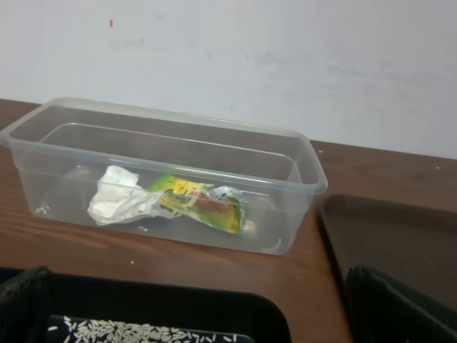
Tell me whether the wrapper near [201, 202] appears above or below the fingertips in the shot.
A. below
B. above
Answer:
B
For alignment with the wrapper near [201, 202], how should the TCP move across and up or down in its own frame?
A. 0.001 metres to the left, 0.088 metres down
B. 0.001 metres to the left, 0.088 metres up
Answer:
A
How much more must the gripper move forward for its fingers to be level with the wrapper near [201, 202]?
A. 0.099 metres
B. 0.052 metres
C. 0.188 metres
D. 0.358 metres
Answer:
C
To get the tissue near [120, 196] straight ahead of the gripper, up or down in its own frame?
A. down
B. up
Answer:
A
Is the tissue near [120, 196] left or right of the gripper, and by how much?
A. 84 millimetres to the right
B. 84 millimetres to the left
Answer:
B
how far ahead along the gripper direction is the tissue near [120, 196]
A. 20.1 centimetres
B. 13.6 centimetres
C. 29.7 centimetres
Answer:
A
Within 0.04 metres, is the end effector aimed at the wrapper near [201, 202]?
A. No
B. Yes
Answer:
A
